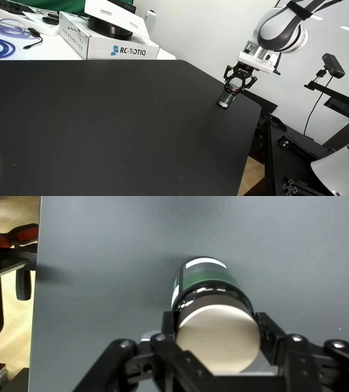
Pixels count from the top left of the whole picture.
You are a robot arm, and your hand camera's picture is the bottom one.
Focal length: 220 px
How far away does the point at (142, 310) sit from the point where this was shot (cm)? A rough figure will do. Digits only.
26
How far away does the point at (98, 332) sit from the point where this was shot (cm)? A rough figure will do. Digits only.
28
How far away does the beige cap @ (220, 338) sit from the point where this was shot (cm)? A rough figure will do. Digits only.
15
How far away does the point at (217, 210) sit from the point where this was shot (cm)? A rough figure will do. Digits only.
22
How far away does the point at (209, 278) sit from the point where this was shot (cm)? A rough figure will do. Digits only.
17
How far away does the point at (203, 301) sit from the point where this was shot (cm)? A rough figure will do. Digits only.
15
